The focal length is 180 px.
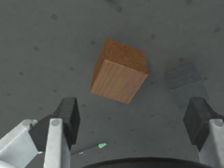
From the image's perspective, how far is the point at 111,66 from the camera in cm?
15.1

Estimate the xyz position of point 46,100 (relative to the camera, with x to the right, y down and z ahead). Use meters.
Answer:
(-0.087, 0.021, 0.241)

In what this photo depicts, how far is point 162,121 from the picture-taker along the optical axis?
26.3 centimetres

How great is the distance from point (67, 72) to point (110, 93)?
66 mm

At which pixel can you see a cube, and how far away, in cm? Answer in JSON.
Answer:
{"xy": [119, 72], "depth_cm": 15.5}

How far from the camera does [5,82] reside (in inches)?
8.74

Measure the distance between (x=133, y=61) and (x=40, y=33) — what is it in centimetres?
9.7

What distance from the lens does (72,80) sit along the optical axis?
0.217 meters

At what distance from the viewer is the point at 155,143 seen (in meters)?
0.301

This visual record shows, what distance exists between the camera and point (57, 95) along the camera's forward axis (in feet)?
0.771

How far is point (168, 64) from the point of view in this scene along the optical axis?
0.650 feet

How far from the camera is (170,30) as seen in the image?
0.563 feet

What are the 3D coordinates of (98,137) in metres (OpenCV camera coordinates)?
(-0.021, 0.085, 0.294)
